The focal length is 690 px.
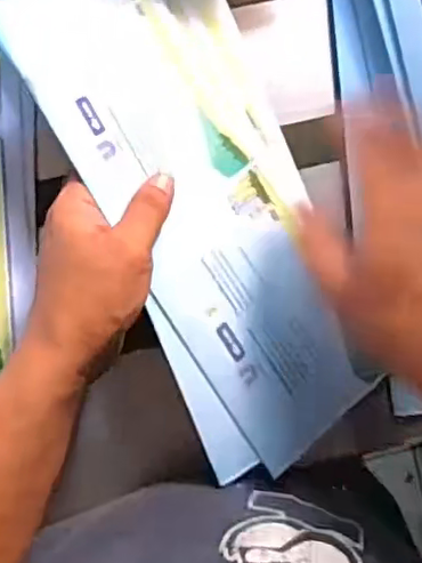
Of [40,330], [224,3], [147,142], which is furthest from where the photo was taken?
[224,3]

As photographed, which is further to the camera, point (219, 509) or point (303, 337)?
point (303, 337)

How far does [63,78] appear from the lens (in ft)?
1.21

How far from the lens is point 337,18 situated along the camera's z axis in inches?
17.40

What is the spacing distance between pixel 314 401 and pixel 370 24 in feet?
0.79

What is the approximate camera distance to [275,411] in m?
0.42

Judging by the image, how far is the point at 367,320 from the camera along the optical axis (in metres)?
0.34

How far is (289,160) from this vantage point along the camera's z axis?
0.44m

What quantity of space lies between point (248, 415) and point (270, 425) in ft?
0.05

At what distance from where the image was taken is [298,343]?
1.393 feet

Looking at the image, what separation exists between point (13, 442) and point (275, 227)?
195 millimetres

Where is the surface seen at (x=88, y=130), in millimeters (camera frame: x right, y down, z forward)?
(-69, -86, 375)

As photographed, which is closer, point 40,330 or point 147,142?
point 40,330

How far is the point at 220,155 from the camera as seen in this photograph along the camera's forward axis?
0.42 metres

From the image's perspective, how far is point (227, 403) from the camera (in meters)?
0.40

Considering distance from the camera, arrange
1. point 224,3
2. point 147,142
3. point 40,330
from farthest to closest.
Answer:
point 224,3
point 147,142
point 40,330

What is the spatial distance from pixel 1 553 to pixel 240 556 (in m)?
0.12

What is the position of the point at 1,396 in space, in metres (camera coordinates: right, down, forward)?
(-0.105, 0.056, 0.350)

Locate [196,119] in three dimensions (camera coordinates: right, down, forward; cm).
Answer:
(-0.9, -10.2, 41.7)

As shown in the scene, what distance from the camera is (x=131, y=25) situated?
1.317ft

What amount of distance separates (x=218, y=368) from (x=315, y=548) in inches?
4.07

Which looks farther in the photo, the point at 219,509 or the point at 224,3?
the point at 224,3
